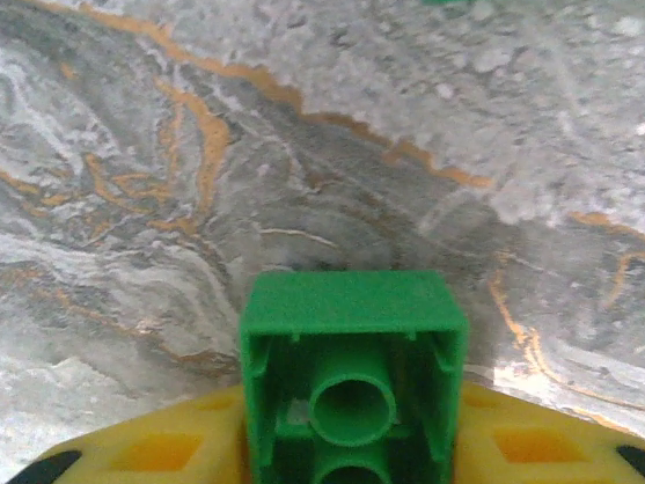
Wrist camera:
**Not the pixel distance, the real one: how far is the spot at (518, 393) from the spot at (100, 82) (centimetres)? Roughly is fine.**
It comes to 10 cm.

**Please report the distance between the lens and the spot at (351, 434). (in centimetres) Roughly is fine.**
Estimated at 7 cm.

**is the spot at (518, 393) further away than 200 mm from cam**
No

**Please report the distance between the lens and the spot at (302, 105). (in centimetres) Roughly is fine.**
Its depth is about 8 cm.

